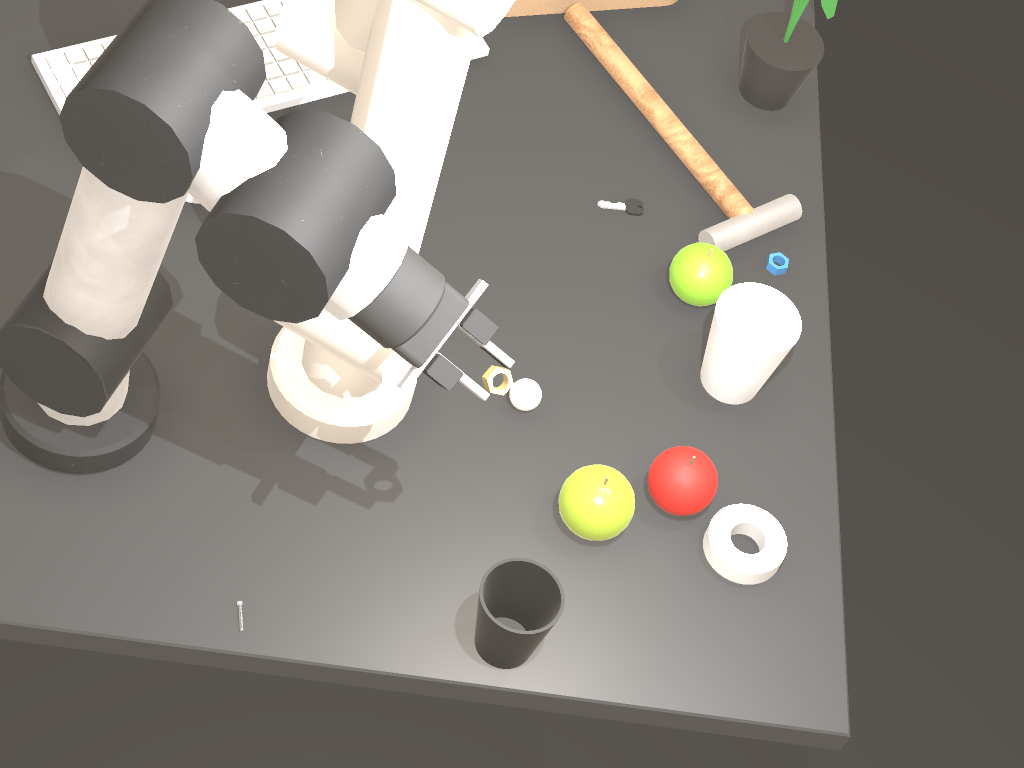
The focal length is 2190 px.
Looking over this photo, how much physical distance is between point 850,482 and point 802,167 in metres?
1.06

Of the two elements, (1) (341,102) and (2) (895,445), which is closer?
(1) (341,102)

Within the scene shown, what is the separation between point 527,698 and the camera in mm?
1820

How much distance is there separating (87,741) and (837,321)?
1.32 metres

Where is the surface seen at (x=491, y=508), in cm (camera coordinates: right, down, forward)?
(-1.8, 10.8, 190.8)

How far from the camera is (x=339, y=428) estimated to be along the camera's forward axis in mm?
1893

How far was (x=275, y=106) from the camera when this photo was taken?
2.12 metres

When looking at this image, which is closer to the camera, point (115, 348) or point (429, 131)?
point (429, 131)

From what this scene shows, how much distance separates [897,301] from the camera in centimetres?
340.7

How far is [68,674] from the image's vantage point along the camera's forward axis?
2775 millimetres

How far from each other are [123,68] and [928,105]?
240.9 cm

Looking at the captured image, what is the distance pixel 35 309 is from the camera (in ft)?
5.68

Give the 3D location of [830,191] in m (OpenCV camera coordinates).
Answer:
(0.511, -0.309, 3.514)

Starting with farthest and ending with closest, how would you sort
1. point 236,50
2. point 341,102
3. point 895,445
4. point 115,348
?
point 895,445, point 341,102, point 115,348, point 236,50

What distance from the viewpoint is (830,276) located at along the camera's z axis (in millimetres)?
3410

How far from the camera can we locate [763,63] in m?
2.19

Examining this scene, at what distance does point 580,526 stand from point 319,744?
1.02 m
